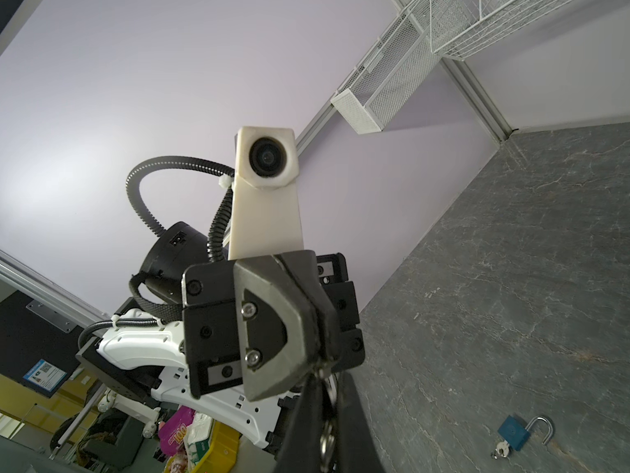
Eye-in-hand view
What is the true 3D distance from the surface at (x=305, y=45) to the surface at (x=625, y=121)? Use m. Just the number.
0.627
Order the surface at (x=305, y=45) and the surface at (x=464, y=282) by distance to the camera: which is closest?
surface at (x=464, y=282)
Depth to the surface at (x=577, y=188), please. Use m. Just the number.
0.444
How far are the surface at (x=464, y=282) and the surface at (x=529, y=127) from each other? Use m. Just the number.
0.432
Give me the depth of the surface at (x=310, y=397). Use m. Just the number.
0.080
For this image, determine the depth of the surface at (x=529, y=127). Use m. Just the number.
0.652
